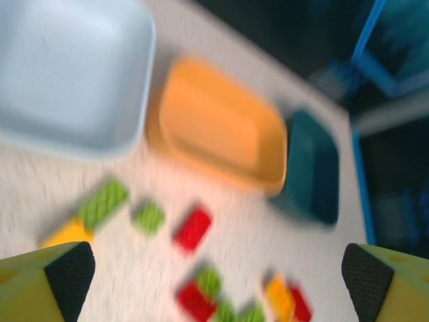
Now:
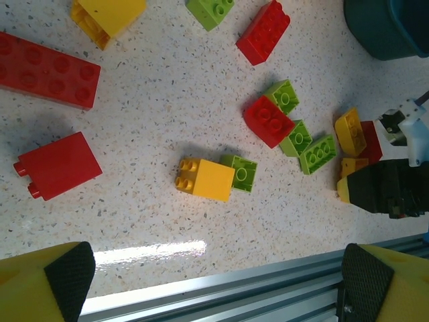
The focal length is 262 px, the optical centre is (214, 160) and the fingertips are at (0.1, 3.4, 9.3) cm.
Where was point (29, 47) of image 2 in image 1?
out of view
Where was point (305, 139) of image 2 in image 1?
[232, 313]
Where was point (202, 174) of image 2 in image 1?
out of view
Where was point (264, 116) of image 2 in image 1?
[192, 301]
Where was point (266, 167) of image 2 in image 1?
out of view
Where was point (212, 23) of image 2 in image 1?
[150, 234]
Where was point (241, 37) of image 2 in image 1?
[175, 237]
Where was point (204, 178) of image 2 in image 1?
out of view
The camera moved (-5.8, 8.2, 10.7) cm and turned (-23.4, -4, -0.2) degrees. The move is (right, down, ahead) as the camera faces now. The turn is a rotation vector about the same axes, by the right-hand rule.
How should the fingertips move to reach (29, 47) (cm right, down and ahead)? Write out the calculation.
In image 1: out of view, so can't triangulate
Estimated depth ~ 16.3 cm
Right of the camera ~ -11.7 cm
Down from the camera ~ -7.1 cm
Offset = (right, down, depth) - fingertips = (-11.7, -7.1, 16.3) - (0.1, 3.4, 9.3) = (-11.8, -10.5, 7.0) cm
Between the fingers? no
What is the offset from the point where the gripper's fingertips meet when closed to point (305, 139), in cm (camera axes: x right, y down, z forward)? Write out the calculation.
In image 1: (232, 313)
Lens distortion: small
Corrected for the turn = (232, 313) rotated by (23.4, 4, 0.2) degrees = (247, 192)
Shift in x = 247 - 305 = -58 px
Pixels from centre = 247 - 214 = 33 px
Depth = (focal length * move right - pixels from centre * move ahead) / shift = (262 * (-5.8) - 33 * 10.7) / (-58) = (-1519.6 - 353.1) / (-58) = -1872.7 / (-58) = 32.3 cm
Right of the camera = (x - centre x) * depth / focal length = (305 - 214) * 32.3 / 262 = 11.2 cm
Down from the camera = (y - centre y) * depth / focal length = (139 - 160) * 32.3 / 262 = -2.6 cm
Offset = (right, down, depth) - fingertips = (11.2, -2.6, 32.3) - (0.1, 3.4, 9.3) = (11.1, -6.0, 23.0) cm
Between the fingers? no
